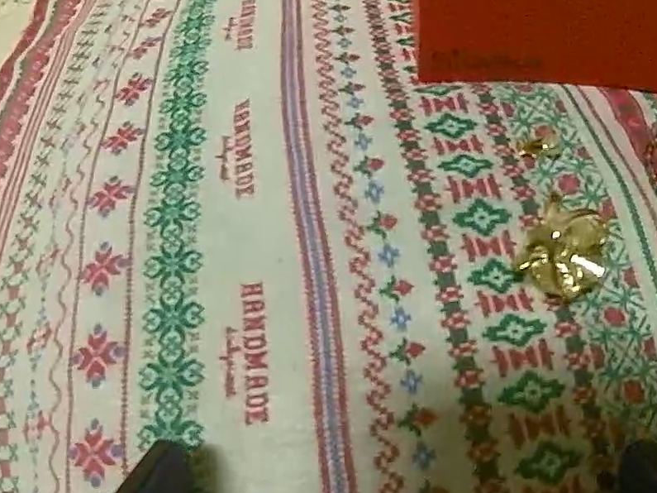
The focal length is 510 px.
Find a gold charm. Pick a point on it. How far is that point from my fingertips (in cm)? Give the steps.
Where the fingertips would meet: pixel (401, 436), depth: about 13.1 cm
Gold charm: pixel (564, 250), depth: about 13.9 cm
Forward = object depth - fingertip depth = 13.9 - 13.1 = 0.8 cm
Right of the fingertips: about 4.6 cm
Down from the fingertips: about -5.0 cm
Distance = sqrt(forward^2 + right^2 + down^2) = sqrt(0.8^2 + 4.6^2 + (-5.0)^2) = 6.8 cm
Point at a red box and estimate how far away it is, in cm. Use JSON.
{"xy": [499, 7], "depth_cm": 14.1}
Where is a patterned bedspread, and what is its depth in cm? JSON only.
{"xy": [178, 193], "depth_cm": 15.3}
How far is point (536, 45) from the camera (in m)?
0.154
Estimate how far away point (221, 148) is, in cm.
15.9
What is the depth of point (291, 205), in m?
0.149
